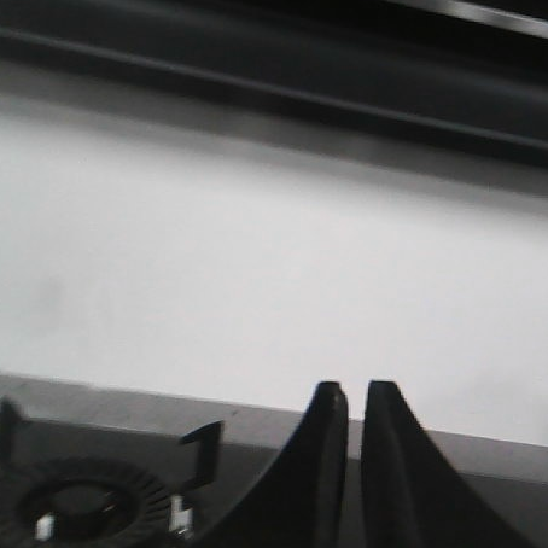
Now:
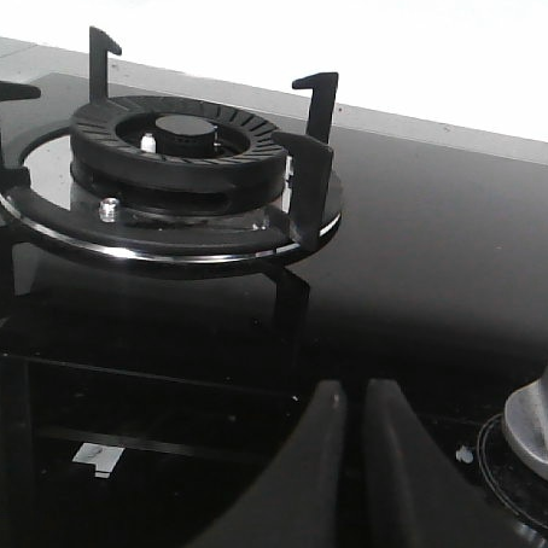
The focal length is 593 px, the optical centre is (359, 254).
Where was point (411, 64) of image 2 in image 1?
[300, 369]
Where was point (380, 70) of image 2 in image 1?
[273, 375]
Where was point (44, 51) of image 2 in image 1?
out of view
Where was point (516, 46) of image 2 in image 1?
[387, 351]
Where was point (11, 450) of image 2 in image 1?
out of view
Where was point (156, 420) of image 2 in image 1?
out of view
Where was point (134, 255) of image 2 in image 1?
out of view
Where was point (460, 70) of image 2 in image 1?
[343, 372]
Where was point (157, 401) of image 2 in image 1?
out of view
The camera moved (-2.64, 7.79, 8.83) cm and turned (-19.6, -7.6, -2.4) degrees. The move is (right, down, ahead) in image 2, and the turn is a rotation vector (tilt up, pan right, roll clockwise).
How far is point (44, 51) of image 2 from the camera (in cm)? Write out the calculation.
Same point in image 1: out of view, so can't triangulate
Depth ≈ 54.7 cm
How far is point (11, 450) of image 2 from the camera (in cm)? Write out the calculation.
Same point in image 1: out of view, so can't triangulate
Depth ≈ 16.9 cm
